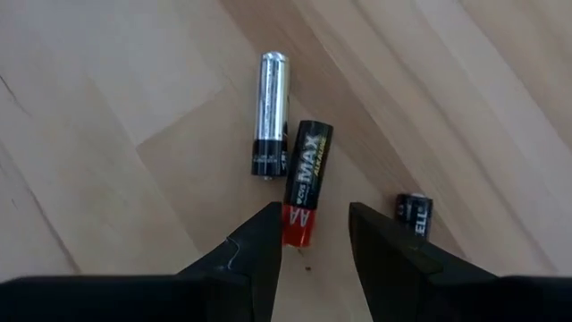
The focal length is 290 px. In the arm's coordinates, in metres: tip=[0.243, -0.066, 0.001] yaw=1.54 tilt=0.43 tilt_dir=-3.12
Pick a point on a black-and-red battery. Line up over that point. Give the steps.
Black-and-red battery: at (304, 182)
Where the gripper would land: (315, 211)
Error right in the picture ≈ -0.004 m
Error up in the picture ≈ 0.011 m
Picture right, in the arm's axes = (cos(yaw), sin(yaw)) = (cos(1.54), sin(1.54)) = (0.031, 1.000)
Picture up, in the arm's axes = (-sin(yaw), cos(yaw)) = (-1.000, 0.031)
Move = error right · picture right + error up · picture up = -0.004 · (0.031, 1.000) + 0.011 · (-1.000, 0.031) = (-0.011, -0.004) m
Target = tip + move = (0.243, -0.066) + (-0.011, -0.004) = (0.232, -0.070) m
Distance to move = √((-0.011)² + (-0.004)²) = 0.012 m
Lined up already (within 0.02 m)? 0.012 < 0.02, so yes
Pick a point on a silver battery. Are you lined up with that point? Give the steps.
Silver battery: at (271, 113)
Where the gripper would land: (315, 211)
Error right in the picture ≈ -0.018 m
Error up in the picture ≈ 0.039 m
Picture right, in the arm's axes = (cos(yaw), sin(yaw)) = (cos(1.54), sin(1.54)) = (0.031, 1.000)
Picture up, in the arm's axes = (-sin(yaw), cos(yaw)) = (-1.000, 0.031)
Move = error right · picture right + error up · picture up = -0.018 · (0.031, 1.000) + 0.039 · (-1.000, 0.031) = (-0.040, -0.017) m
Target = tip + move = (0.243, -0.066) + (-0.040, -0.017) = (0.203, -0.083) m
Distance to move = √((-0.040)² + (-0.017)²) = 0.043 m
Lined up (within 0.02 m)? 0.043 ≥ 0.02, so no
